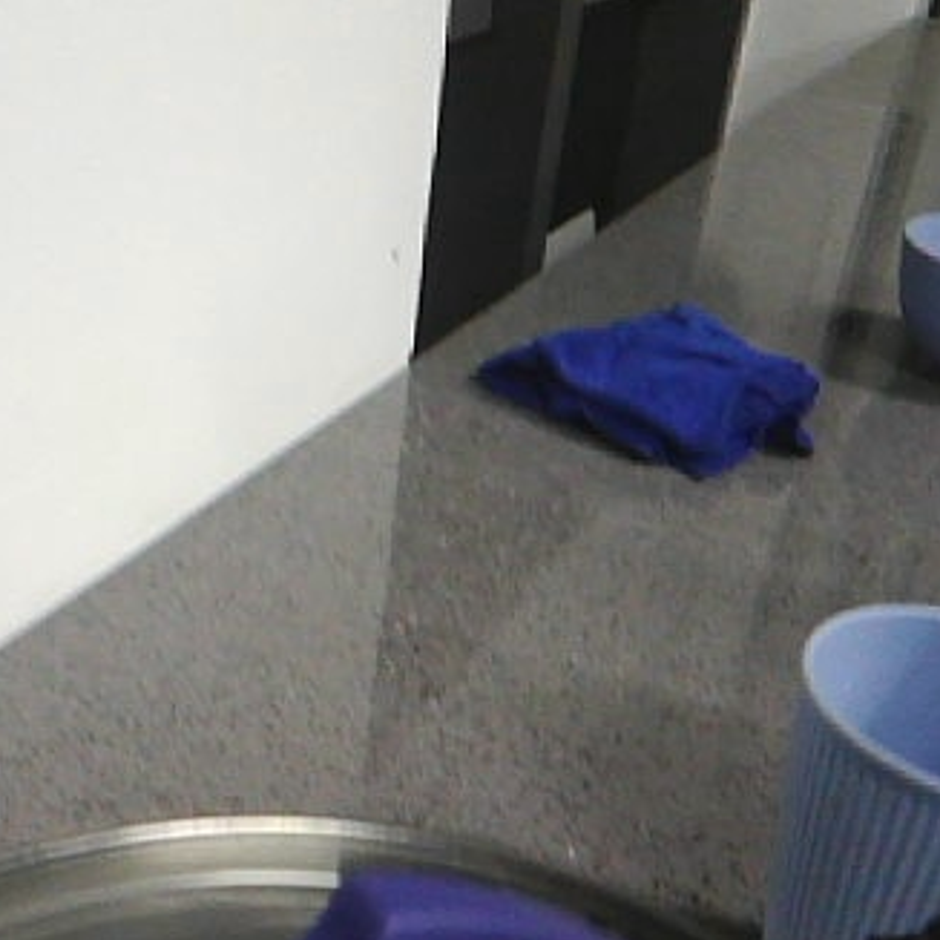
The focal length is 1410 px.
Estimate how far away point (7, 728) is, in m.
0.46
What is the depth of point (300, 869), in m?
0.20
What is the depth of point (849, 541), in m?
0.64
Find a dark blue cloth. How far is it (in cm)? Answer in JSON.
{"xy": [671, 386], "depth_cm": 70.3}
